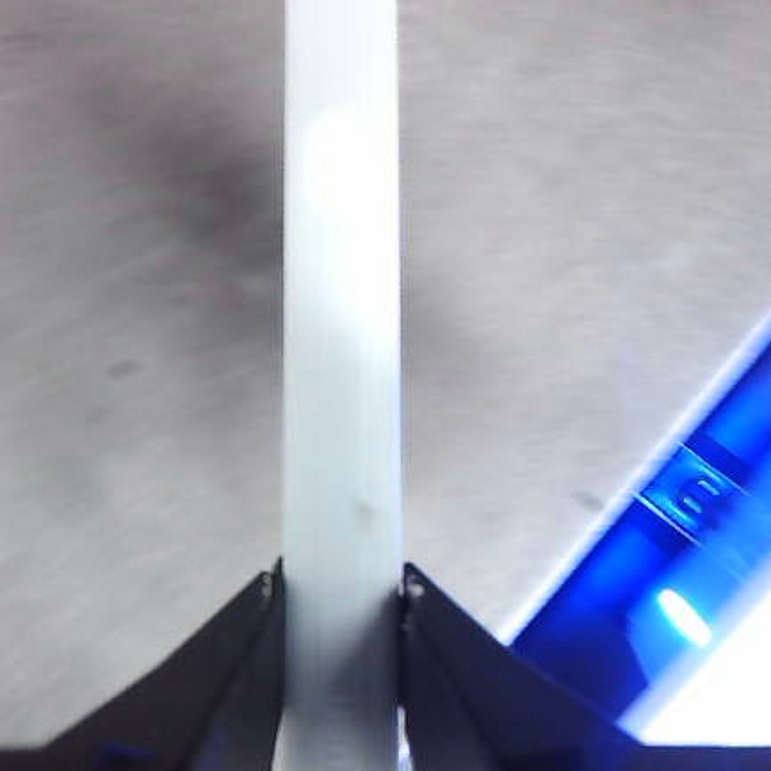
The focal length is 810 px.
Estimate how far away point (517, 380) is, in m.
0.253
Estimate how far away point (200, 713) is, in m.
0.086
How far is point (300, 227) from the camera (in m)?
0.120
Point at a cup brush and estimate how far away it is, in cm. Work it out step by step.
Location: (342, 357)
Edges: (284, 426), (402, 428)
Apparent span = sqrt((402 - 284)**2 + (428 - 426)**2) = 118 px
True span ~ 1.7 cm
Depth = focal length * true span / apparent span = 810 * 1.7 / 118 = 11.7 cm
